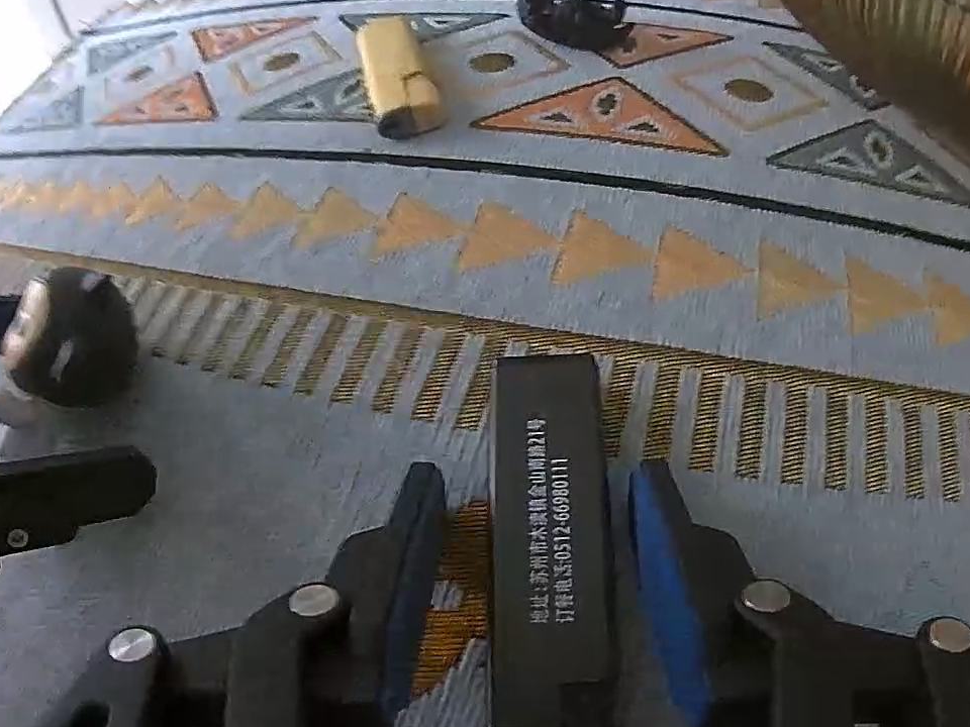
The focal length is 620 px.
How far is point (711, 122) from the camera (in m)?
0.199
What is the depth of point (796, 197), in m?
0.176
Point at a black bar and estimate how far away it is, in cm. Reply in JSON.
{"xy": [553, 545], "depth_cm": 10.9}
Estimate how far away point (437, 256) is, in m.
0.168
